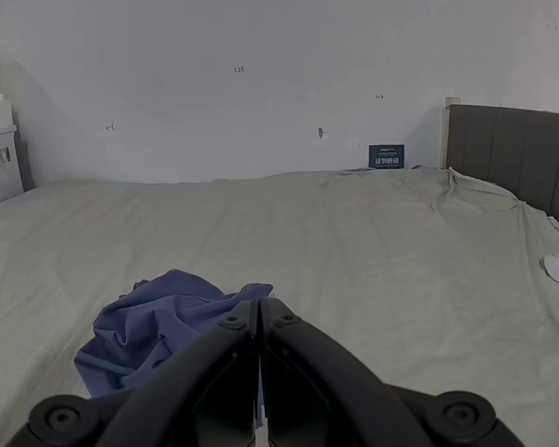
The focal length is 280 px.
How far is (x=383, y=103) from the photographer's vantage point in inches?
43.25

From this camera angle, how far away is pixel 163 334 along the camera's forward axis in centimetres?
25.1

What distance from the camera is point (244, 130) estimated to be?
1.133 metres

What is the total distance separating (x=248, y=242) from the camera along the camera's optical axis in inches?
24.21

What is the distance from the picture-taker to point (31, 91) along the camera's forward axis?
989mm

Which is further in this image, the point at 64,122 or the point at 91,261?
the point at 64,122

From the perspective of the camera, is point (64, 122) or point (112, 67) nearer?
point (112, 67)

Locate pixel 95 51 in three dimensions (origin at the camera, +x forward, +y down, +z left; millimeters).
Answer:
(946, -775, 864)

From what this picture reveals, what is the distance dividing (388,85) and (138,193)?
1.134m

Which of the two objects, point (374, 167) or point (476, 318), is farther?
point (374, 167)

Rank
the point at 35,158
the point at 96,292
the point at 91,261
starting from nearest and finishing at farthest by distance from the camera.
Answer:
the point at 96,292, the point at 91,261, the point at 35,158

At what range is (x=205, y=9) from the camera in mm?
913

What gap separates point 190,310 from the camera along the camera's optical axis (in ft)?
1.047

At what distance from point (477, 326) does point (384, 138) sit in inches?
39.08

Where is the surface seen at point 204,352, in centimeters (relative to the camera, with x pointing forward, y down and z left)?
(7.3, 3.7, 2.0)

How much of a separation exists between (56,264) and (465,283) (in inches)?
32.15

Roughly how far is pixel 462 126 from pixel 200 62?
3.686 feet

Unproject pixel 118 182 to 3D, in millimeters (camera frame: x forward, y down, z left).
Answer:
(1135, -168, 736)

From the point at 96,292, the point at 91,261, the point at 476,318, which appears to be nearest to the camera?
the point at 476,318

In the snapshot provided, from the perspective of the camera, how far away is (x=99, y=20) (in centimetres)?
88.2

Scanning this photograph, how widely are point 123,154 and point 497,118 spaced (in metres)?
1.545

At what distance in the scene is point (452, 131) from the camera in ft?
3.339

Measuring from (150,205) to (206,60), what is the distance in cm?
65.2
